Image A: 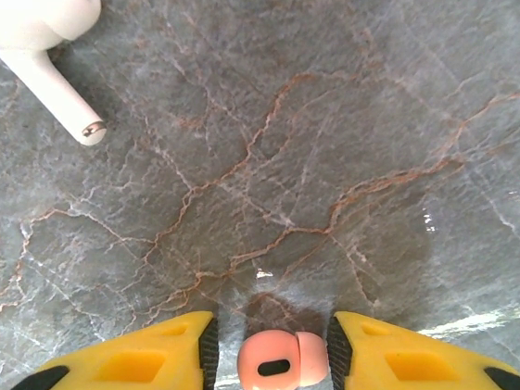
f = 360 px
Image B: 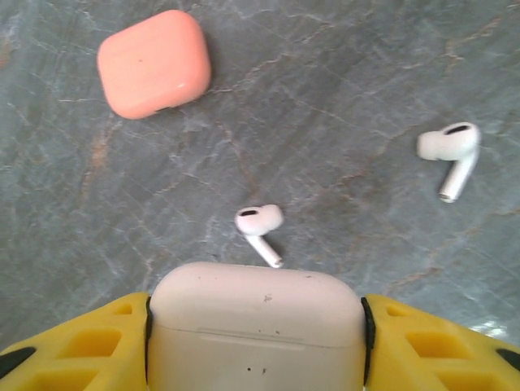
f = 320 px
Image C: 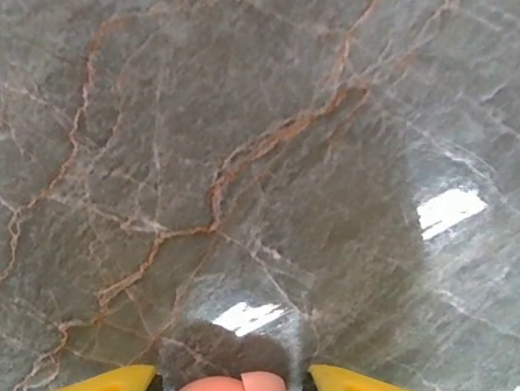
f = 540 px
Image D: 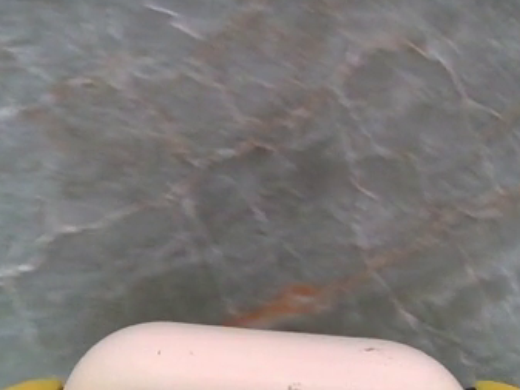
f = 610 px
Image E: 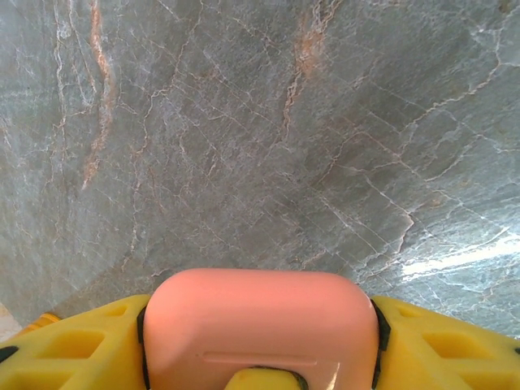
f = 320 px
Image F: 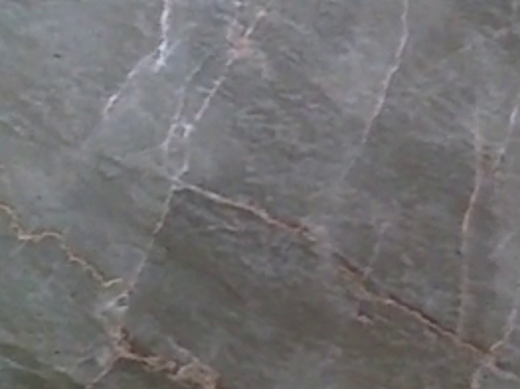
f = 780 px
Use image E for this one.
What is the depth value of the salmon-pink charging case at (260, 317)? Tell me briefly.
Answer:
About 7.2 cm from the camera.
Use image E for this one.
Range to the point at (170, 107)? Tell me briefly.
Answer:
The depth is 15.6 cm.
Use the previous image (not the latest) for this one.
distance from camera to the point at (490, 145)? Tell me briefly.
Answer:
Maybe 10.2 cm.
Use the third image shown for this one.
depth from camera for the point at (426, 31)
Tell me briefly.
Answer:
7.3 cm, roughly.
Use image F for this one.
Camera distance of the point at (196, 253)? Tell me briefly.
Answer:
Maybe 9.7 cm.
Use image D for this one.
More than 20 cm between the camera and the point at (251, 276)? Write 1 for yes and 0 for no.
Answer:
0
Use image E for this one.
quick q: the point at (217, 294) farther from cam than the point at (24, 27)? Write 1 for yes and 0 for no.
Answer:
0
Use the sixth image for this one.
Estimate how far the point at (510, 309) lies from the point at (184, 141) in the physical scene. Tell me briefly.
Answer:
Best guess: 4.5 cm.
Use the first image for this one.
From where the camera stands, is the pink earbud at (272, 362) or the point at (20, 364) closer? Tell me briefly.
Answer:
It looks like the pink earbud at (272, 362) is nearer.
